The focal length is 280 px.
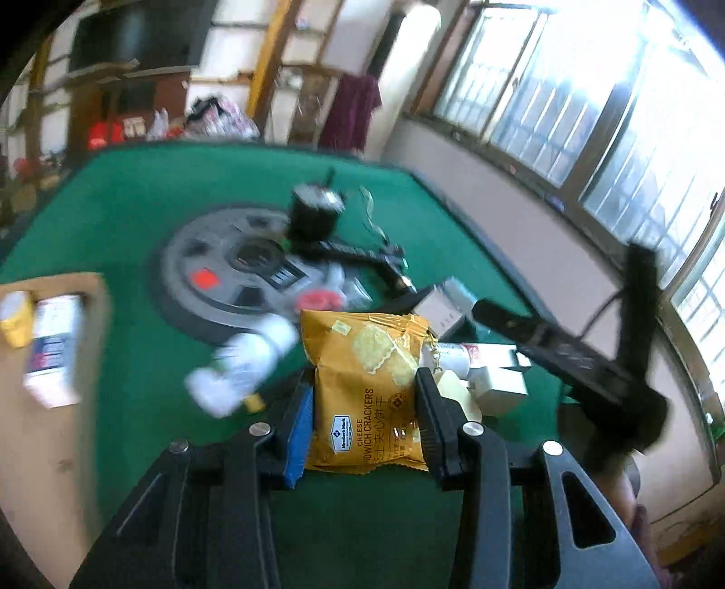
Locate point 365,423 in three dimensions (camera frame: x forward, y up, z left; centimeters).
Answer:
(10.5, -4.6, -0.1)

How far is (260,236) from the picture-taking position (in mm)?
291

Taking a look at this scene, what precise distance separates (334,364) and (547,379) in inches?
12.14

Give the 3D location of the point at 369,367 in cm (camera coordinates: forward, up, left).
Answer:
(11.1, -2.4, -0.2)

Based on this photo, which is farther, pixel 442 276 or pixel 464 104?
pixel 464 104

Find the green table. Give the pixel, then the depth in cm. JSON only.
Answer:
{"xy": [135, 218], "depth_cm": 24.3}

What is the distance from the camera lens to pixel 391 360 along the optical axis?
0.373 ft

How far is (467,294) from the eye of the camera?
23.6cm

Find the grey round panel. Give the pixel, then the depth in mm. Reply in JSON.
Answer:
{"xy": [217, 266], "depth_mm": 240}

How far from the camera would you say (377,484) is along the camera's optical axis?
0.158 meters

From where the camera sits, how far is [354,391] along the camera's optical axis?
0.107 metres

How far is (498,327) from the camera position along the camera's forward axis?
160mm

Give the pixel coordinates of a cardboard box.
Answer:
[54, 453]

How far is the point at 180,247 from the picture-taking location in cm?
23.9

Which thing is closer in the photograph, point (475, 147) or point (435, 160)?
point (475, 147)

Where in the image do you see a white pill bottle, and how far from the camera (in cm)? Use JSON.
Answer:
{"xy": [239, 367], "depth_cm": 15.6}

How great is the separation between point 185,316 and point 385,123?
1939mm

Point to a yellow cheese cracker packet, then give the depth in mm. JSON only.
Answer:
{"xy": [362, 354], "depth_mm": 113}

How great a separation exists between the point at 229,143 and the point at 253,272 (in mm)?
430

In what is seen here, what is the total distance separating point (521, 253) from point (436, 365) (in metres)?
1.152

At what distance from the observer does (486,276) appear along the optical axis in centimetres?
40.8

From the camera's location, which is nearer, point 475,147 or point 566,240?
point 566,240
